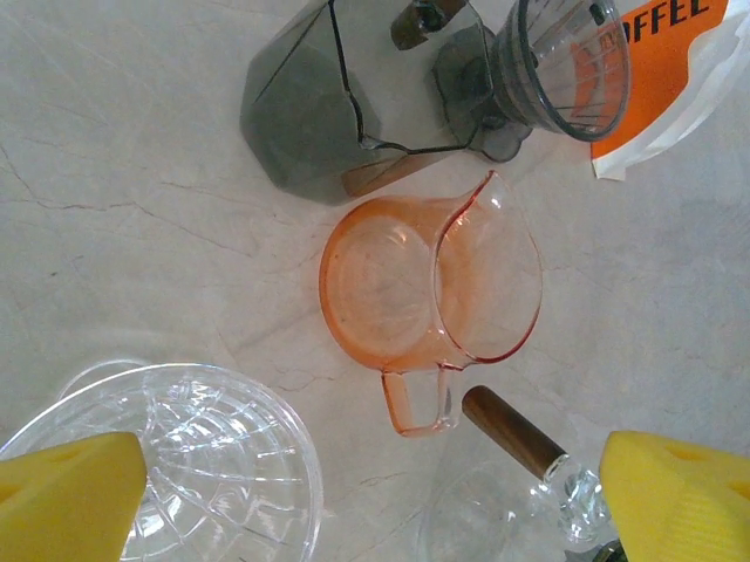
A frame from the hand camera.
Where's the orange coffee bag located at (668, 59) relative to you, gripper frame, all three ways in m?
right 0.228; up 0.073; forward 0.316
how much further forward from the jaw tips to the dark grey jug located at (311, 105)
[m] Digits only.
0.127
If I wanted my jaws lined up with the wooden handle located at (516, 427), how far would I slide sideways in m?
right 0.080
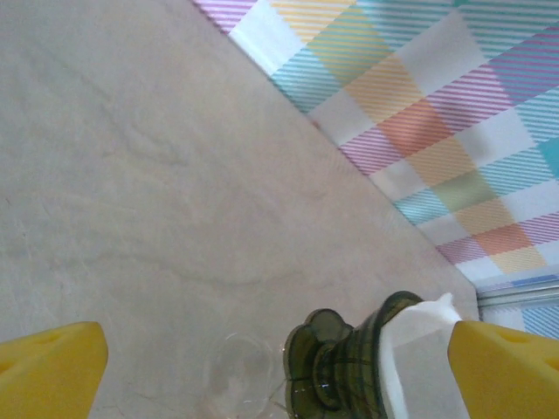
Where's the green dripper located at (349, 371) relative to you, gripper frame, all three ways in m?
right 0.046; down 0.109; forward 0.077
